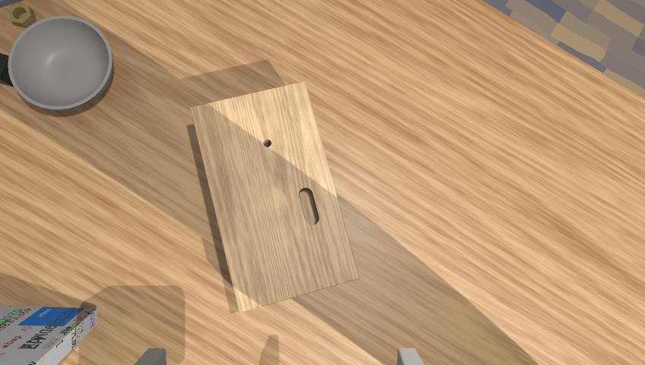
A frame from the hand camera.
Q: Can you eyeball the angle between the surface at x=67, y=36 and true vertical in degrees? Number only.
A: 39
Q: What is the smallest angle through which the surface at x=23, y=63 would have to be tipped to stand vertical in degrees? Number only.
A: 27
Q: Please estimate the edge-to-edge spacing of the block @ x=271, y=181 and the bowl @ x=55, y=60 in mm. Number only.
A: 93
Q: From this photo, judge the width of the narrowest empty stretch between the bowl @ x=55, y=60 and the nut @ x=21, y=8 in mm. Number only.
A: 29
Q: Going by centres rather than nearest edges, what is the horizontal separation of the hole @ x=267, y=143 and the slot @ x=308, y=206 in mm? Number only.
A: 62
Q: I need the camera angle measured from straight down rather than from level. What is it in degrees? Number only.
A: 10
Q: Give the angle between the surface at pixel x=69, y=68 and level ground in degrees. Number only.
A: 0
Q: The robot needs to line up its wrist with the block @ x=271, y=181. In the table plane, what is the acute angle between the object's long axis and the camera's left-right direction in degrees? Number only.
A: 75
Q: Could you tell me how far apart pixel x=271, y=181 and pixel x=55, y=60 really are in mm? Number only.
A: 260
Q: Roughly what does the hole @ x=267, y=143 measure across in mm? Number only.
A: 7
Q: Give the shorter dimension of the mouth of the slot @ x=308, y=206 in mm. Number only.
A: 12
